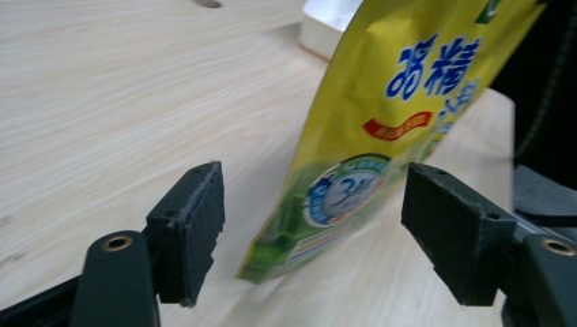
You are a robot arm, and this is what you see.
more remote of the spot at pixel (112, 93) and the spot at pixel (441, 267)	spot at pixel (112, 93)
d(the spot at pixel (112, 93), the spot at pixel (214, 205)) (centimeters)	24
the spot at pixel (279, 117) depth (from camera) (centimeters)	31
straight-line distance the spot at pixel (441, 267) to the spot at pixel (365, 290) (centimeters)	13
